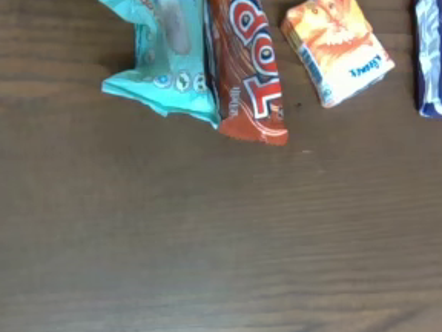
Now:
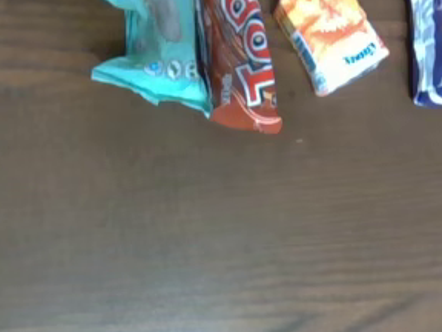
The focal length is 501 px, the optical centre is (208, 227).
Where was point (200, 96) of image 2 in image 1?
[208, 107]
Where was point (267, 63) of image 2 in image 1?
[275, 76]
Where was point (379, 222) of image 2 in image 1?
[385, 232]
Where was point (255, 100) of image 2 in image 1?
[262, 112]
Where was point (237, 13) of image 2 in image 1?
[245, 26]
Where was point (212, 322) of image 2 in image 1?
[219, 330]
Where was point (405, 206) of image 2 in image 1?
[411, 216]
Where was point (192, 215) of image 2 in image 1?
[200, 225]
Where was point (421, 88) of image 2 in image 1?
[426, 100]
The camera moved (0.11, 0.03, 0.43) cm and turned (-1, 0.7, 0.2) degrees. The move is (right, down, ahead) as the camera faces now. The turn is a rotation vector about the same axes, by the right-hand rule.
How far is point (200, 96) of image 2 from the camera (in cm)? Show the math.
Match in image 1: (208, 107)
Lens distortion: small
With the camera's turn undone = (208, 107) rotated by (1, -0.7, -0.2) degrees = (201, 98)
Shift in y = 98 - 96 = 2 px, too small to triangulate
Estimated depth ≈ 32.5 cm
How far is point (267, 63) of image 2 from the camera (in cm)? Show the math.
Match in image 1: (275, 76)
Lens distortion: small
With the camera's turn undone = (275, 76) rotated by (1, -0.7, -0.2) degrees = (269, 66)
Shift in y = 66 - 63 = 3 px, too small to triangulate
Estimated depth ≈ 32.4 cm
